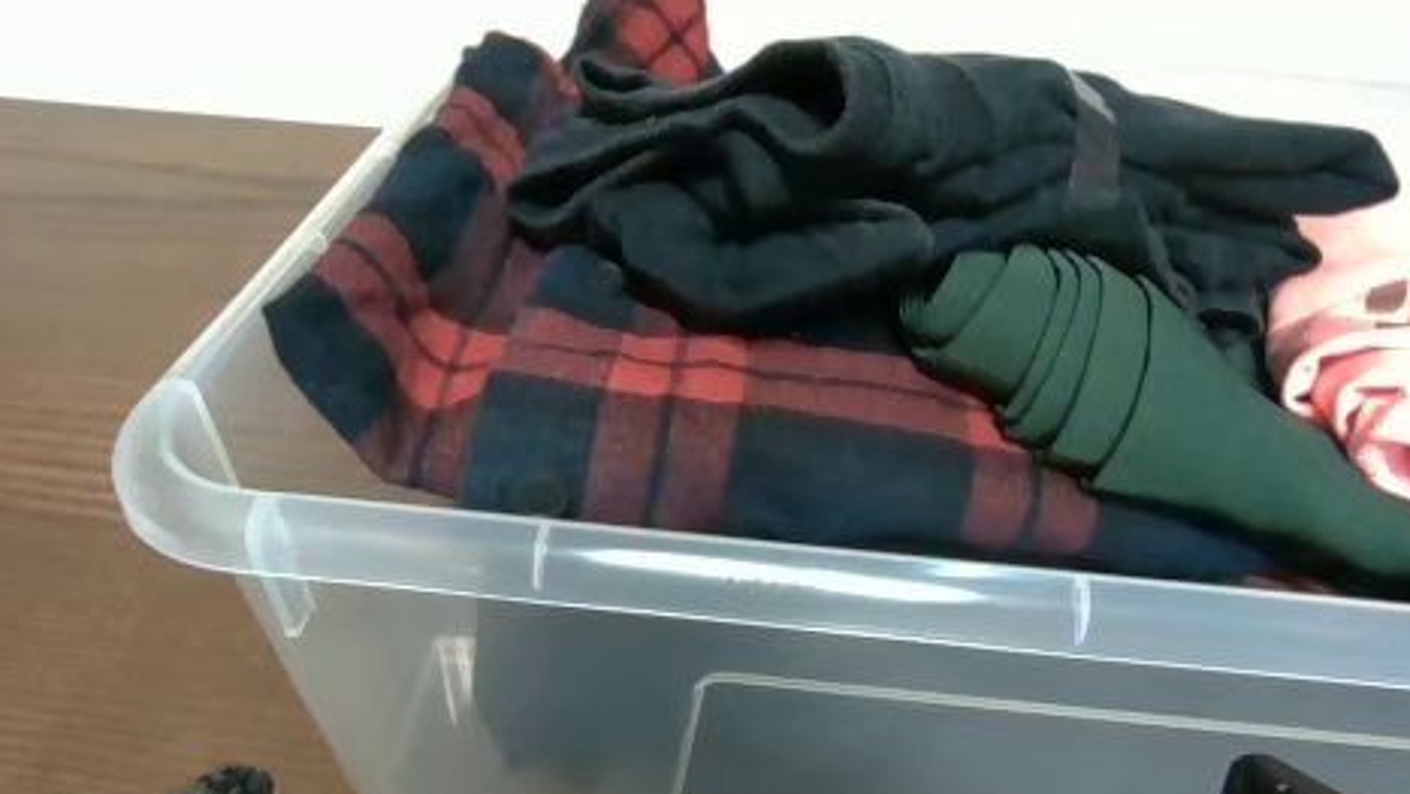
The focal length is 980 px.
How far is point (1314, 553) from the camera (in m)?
0.206
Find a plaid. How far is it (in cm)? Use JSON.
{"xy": [526, 400], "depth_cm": 20.1}
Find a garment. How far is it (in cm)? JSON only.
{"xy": [783, 188], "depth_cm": 20.4}
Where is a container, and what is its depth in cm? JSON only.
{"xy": [629, 707], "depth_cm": 18.4}
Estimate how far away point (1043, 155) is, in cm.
20.5
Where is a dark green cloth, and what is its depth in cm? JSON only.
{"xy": [1058, 333], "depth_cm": 20.9}
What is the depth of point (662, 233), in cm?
22.5
